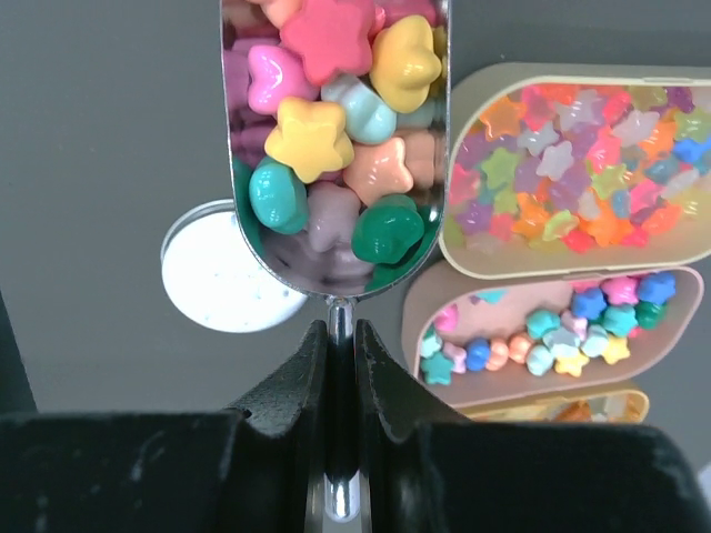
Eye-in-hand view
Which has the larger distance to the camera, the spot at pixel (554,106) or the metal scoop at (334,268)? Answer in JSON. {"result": "spot at pixel (554,106)"}
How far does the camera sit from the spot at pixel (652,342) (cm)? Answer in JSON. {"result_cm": 30.9}
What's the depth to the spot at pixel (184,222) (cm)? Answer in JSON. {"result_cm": 22.7}
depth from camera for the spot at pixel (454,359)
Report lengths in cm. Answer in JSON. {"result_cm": 30.0}
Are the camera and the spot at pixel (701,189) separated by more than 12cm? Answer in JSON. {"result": true}
